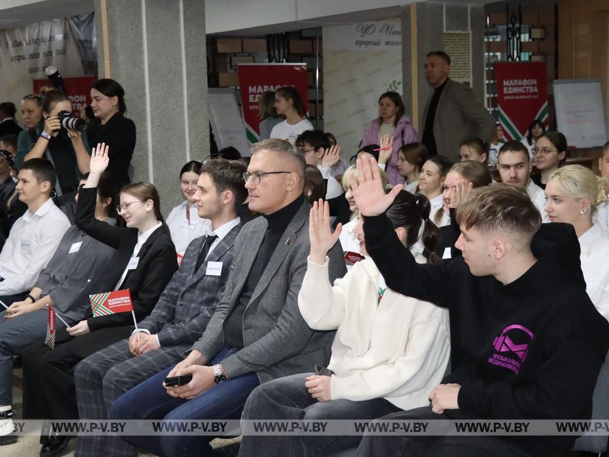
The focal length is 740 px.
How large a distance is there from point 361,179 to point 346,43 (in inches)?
314

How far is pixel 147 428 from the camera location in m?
2.79

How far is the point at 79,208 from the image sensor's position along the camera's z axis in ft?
12.3

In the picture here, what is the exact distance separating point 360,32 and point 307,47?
1.07 m

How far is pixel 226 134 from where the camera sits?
9.78m

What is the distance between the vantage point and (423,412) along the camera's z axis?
220cm

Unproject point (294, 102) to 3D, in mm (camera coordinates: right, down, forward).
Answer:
(-91, -1128, 6617)

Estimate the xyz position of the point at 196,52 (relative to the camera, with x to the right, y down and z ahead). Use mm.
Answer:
(-796, -1297, 5443)

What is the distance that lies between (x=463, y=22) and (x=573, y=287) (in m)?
5.81

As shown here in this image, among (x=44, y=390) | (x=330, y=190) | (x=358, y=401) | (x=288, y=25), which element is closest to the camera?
(x=358, y=401)

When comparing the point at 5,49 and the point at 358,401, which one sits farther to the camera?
the point at 5,49

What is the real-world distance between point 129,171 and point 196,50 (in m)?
1.04

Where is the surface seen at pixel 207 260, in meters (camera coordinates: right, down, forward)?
(-0.42, 0.14, 3.19)

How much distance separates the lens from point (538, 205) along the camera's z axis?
406 cm

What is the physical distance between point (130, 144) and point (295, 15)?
4.12 meters

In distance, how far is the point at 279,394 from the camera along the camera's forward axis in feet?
8.07

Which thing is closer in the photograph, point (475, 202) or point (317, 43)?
point (475, 202)

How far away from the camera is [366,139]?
262 inches

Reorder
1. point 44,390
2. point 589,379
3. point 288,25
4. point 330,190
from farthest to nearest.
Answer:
point 288,25, point 330,190, point 44,390, point 589,379

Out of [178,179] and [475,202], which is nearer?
[475,202]

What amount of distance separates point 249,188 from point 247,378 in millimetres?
723

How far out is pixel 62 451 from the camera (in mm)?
3450

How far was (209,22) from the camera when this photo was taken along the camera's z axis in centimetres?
935
